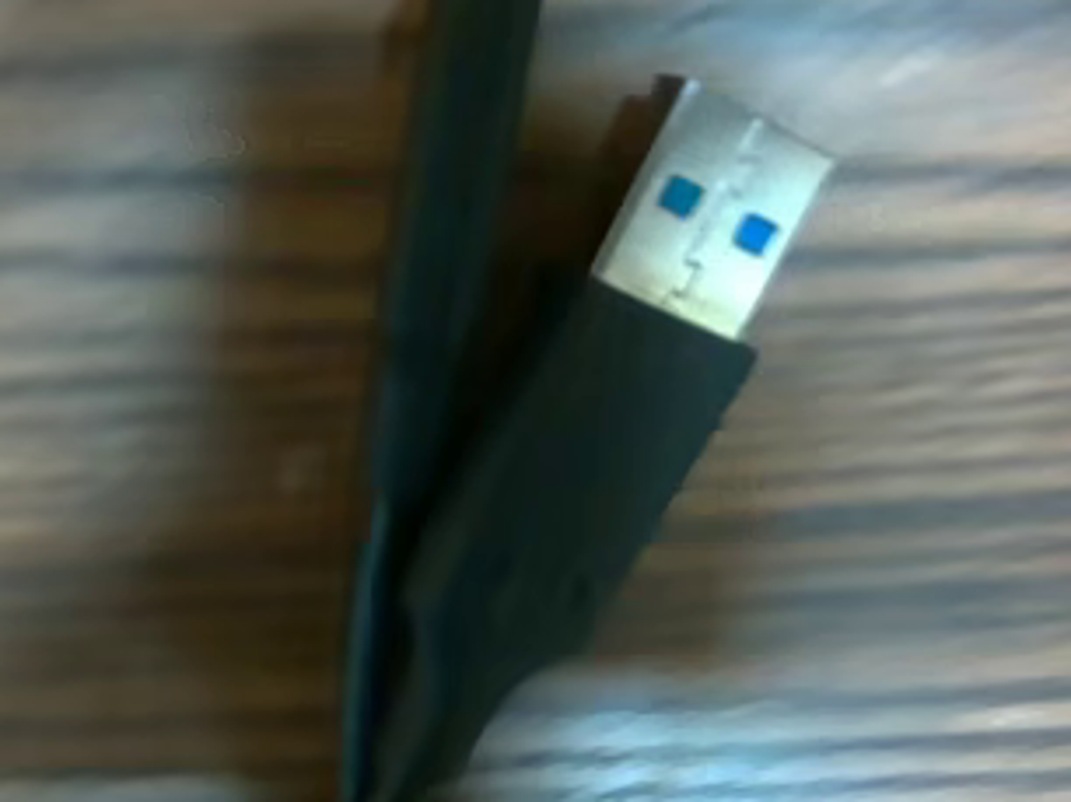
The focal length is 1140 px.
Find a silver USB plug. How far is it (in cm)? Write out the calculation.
Pixel: (733, 173)
Edges: (665, 310), (762, 116)
Apparent size = sqrt((762 - 665)^2 + (310 - 116)^2) = 217 px
Physical size: about 1.4 cm
Distance = focal length * physical size / apparent size = 1140 * 1.4 / 217 = 7.4 cm
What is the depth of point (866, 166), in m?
0.076
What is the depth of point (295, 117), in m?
0.076
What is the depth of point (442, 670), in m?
0.086
